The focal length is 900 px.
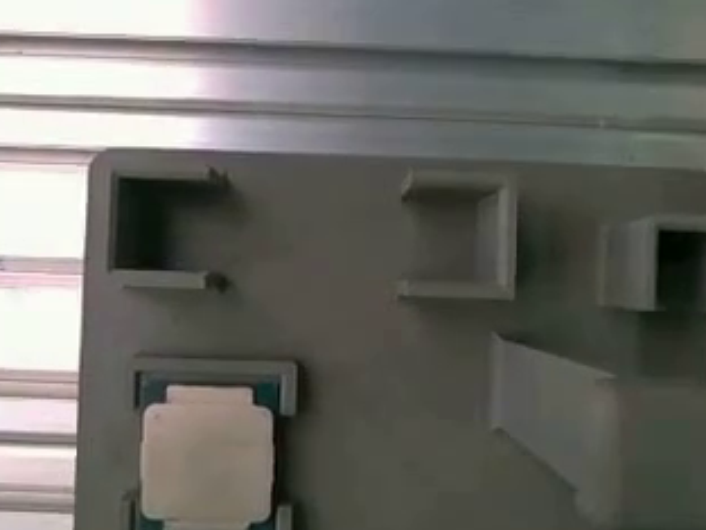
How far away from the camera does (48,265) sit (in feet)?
1.035

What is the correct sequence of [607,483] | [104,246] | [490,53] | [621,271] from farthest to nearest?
[490,53] > [621,271] > [104,246] > [607,483]

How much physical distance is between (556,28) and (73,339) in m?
0.205

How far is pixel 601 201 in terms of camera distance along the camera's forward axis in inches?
12.39

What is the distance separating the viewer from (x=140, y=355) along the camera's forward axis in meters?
0.307

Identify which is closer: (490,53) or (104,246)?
(104,246)

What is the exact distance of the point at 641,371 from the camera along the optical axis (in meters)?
0.315

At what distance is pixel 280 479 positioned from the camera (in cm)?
30.9

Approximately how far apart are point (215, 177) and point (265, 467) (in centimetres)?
9.6

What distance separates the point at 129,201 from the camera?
11.09 inches

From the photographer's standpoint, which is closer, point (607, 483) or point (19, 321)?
point (607, 483)

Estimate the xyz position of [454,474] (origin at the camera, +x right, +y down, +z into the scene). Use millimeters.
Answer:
(35, 72, 312)

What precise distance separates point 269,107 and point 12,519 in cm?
17.2

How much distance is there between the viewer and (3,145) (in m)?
0.315

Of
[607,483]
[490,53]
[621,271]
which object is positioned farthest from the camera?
[490,53]

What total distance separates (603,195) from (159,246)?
0.510 feet

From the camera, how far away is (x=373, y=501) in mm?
310

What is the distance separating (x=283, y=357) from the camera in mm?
309

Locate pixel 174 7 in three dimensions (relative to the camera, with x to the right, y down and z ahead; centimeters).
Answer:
(-6.4, -9.2, 31.6)

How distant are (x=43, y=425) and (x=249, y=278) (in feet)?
0.295

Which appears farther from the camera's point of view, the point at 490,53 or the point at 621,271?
the point at 490,53

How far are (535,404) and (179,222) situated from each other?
5.30 inches

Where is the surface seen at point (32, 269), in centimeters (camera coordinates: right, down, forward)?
(-11.4, 0.2, 31.5)
